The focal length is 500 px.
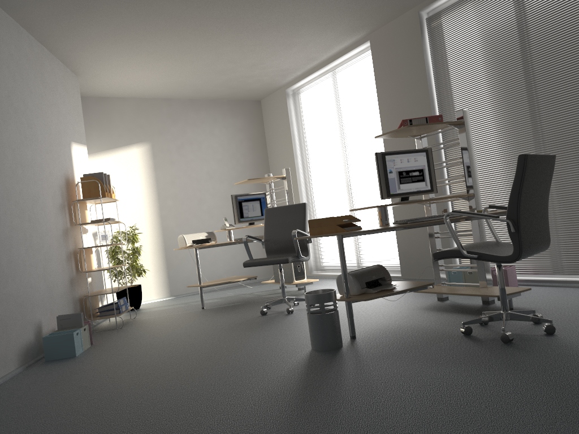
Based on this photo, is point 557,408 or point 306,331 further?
point 306,331

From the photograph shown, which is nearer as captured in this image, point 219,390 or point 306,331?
point 219,390

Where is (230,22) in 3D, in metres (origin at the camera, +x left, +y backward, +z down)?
(0.61, -5.18, -2.01)

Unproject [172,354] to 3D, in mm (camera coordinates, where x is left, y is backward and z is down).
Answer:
(855, -3671, 1008)

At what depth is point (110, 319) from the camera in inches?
235

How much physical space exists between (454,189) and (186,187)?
4.07m

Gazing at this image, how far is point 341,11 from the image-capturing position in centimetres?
526

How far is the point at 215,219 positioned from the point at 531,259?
4688 millimetres

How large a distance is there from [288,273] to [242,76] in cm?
288

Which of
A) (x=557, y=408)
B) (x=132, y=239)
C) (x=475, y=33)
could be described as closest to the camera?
(x=557, y=408)

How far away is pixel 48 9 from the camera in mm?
4422

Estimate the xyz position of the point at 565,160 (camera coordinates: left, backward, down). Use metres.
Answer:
(-2.35, -4.27, -0.48)

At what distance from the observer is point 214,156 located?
7925 mm

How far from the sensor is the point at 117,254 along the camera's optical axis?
6.51 metres

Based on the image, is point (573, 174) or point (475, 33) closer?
point (573, 174)

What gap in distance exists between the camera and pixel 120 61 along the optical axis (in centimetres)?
585

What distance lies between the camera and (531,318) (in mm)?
2996

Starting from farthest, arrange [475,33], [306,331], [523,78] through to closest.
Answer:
[475,33]
[523,78]
[306,331]

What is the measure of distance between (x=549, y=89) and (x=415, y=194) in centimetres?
156

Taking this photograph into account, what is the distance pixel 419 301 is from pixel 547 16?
269cm

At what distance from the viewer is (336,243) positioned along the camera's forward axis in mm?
7360

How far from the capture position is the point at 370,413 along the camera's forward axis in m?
2.09

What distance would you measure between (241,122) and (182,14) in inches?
134
